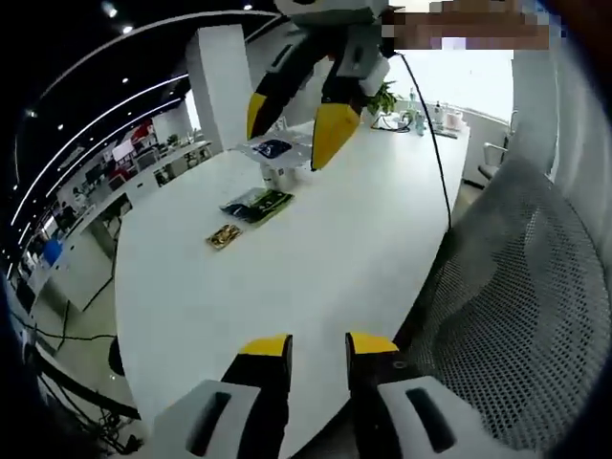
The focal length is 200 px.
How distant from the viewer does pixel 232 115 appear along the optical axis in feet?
7.32

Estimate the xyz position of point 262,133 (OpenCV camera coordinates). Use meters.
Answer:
(-0.048, -0.096, 0.157)

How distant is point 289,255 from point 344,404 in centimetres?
21.4

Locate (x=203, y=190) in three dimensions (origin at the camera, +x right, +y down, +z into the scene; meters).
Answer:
(-0.375, -0.170, 0.581)

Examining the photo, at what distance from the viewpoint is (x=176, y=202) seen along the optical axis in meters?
0.57

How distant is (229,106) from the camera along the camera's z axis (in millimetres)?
2132

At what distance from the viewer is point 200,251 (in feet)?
1.11

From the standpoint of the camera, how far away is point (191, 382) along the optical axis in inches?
6.28

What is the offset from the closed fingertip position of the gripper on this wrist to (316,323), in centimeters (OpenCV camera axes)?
(0.4, 4.0, 8.6)

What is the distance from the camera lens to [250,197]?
459 mm

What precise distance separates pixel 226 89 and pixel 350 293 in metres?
3.01

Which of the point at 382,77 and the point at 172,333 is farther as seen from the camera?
the point at 172,333

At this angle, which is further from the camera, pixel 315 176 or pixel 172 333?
pixel 315 176

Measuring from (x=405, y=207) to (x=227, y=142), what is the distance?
2799 millimetres

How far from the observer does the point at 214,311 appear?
0.778 feet

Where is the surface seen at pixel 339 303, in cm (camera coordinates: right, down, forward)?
(2.8, 7.1, 22.6)

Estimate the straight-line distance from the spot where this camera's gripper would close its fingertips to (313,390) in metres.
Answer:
0.10

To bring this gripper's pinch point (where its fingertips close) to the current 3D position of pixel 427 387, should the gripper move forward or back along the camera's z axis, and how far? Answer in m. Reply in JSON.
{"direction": "back", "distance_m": 0.076}

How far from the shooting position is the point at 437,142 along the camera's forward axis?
694mm

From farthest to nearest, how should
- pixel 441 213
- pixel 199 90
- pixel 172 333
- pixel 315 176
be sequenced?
1. pixel 199 90
2. pixel 315 176
3. pixel 441 213
4. pixel 172 333

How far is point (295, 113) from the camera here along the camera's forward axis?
9.173 feet

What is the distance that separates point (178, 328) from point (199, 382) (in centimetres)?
9.2

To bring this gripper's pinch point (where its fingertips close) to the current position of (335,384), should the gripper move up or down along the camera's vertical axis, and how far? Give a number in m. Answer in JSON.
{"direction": "down", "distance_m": 0.085}

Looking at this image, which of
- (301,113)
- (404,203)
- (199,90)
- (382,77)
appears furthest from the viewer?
(301,113)

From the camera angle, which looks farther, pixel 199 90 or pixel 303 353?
pixel 199 90

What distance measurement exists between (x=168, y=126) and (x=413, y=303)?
6.35m

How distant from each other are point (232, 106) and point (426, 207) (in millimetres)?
2903
